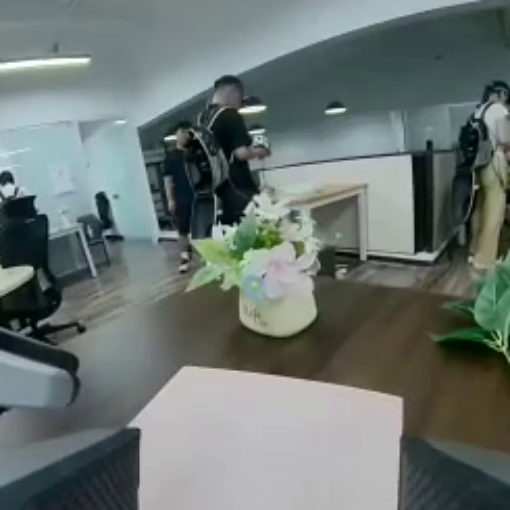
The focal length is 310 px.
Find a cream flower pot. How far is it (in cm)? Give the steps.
Pixel: (284, 319)
Endpoints: (240, 316), (315, 313)
Size in the image = sqrt((315 - 240)^2 + (316 - 313)^2) = 75 px
True size ≈ 11.6 cm
Distance from the camera = focal length * true size / size in the image = 310 * 11.6 / 75 = 47.9 cm
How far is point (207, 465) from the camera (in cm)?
21.4
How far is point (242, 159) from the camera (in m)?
1.873
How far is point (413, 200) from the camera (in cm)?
242.9
